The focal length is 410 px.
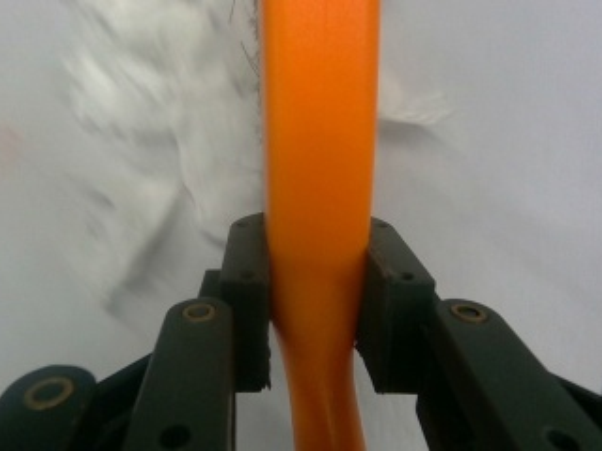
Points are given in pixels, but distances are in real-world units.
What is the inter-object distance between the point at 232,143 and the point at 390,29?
0.081 m

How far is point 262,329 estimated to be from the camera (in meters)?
0.077

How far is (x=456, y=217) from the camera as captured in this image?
161mm

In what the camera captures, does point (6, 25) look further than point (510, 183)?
Yes

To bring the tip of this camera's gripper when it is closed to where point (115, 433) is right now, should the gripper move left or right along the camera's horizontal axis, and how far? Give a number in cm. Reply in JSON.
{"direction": "left", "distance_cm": 2.9}

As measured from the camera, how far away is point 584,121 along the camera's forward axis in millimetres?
162

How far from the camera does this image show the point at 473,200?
0.529ft

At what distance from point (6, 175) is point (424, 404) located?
0.192 meters

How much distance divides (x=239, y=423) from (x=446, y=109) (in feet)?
0.481

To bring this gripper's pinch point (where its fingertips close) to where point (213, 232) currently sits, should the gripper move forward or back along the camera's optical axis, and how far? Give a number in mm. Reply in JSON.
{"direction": "forward", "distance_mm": 53}

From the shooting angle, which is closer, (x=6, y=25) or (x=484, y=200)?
(x=484, y=200)

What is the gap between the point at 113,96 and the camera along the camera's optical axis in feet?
0.568

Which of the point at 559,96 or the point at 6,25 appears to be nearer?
the point at 559,96

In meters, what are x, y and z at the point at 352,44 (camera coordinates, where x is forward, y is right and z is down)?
(0.077, 0.009, -0.034)

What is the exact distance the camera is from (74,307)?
16.6cm

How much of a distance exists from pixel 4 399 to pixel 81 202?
13.5cm

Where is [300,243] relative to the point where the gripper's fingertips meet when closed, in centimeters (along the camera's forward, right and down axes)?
(-2.7, -0.1, -0.3)

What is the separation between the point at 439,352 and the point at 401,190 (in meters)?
0.101

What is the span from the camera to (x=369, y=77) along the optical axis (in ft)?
0.261

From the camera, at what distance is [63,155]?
0.173 metres

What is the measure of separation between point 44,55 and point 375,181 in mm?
163

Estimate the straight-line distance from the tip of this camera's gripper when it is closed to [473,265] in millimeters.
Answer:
79

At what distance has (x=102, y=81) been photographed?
173 mm

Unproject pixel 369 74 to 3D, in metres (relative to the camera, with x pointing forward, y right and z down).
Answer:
(0.079, 0.013, -0.029)

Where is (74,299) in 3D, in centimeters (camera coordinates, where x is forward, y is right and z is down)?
(16.6, -9.6, 3.1)
